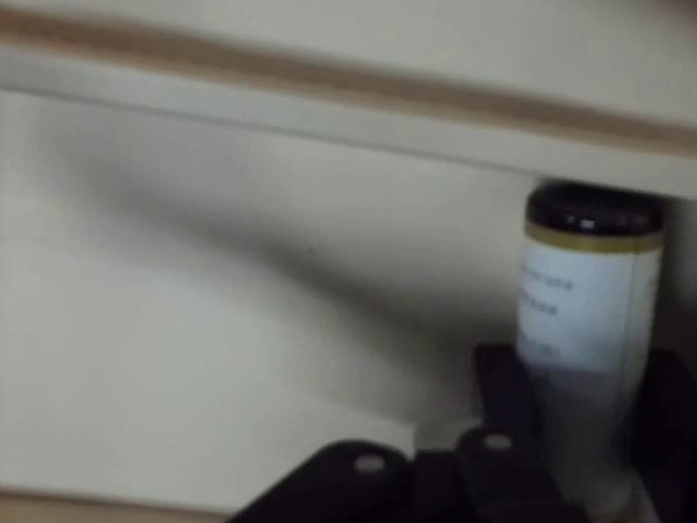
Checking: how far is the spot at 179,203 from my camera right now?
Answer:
~6.3 in
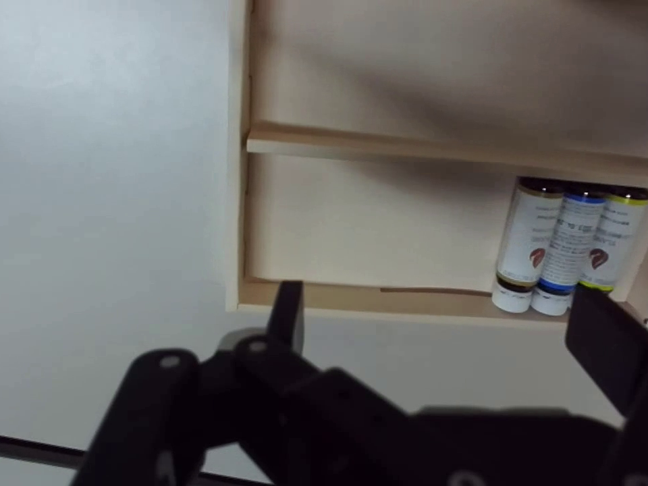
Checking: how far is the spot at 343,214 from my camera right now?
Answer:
~10.7 in
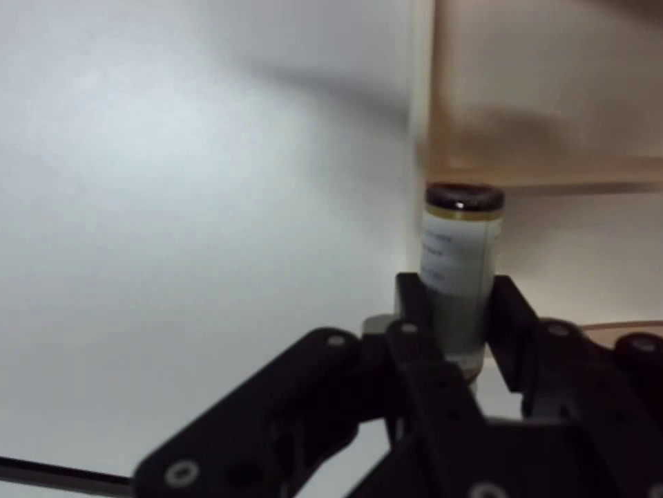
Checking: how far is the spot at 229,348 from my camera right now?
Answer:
~11.0 in
